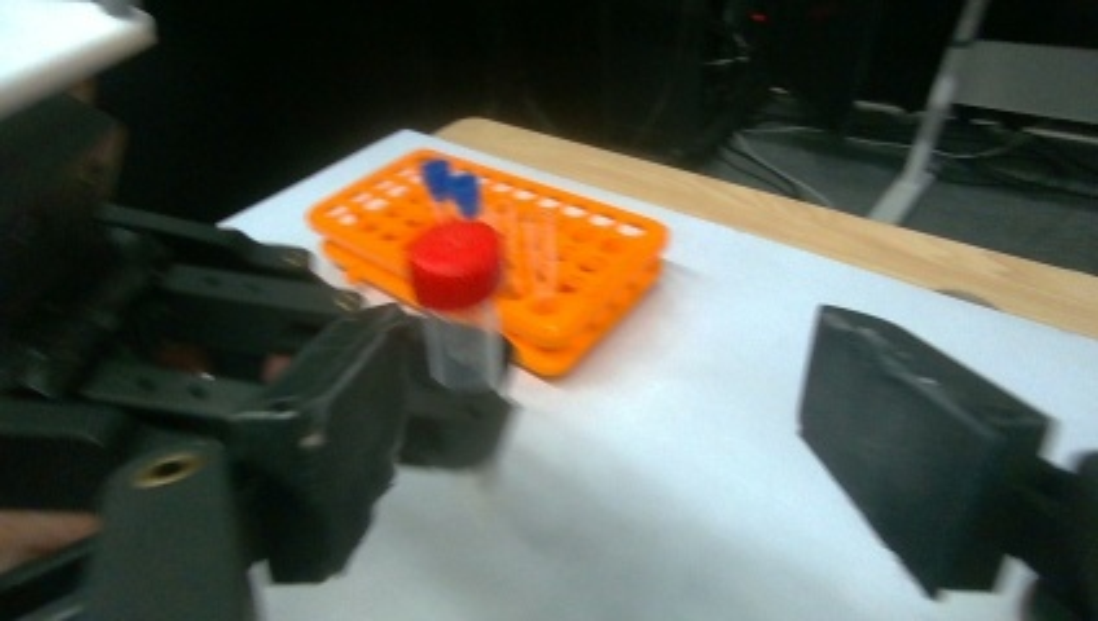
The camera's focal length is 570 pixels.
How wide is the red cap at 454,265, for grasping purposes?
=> 1.7cm
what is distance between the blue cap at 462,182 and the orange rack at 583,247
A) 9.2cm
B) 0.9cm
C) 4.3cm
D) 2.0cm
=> A
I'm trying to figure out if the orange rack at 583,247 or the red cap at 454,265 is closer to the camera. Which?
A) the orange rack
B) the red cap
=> B
